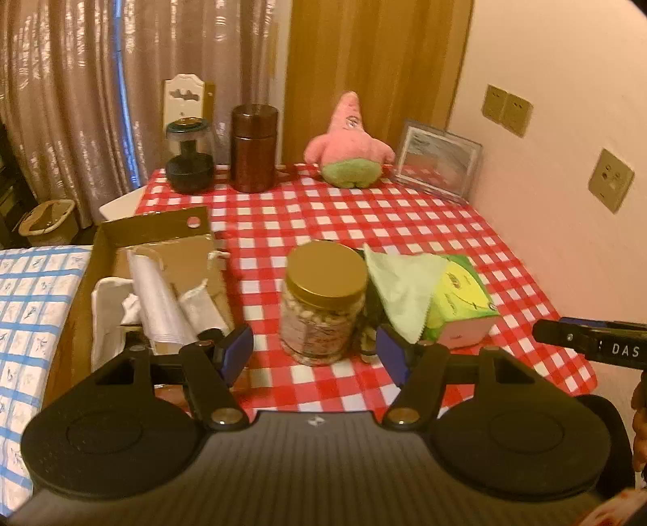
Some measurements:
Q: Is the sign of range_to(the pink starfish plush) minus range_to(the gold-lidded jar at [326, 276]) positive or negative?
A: positive
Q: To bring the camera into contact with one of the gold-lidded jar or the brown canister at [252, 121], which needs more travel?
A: the brown canister
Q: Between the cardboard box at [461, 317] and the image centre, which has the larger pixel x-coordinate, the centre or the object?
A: the object
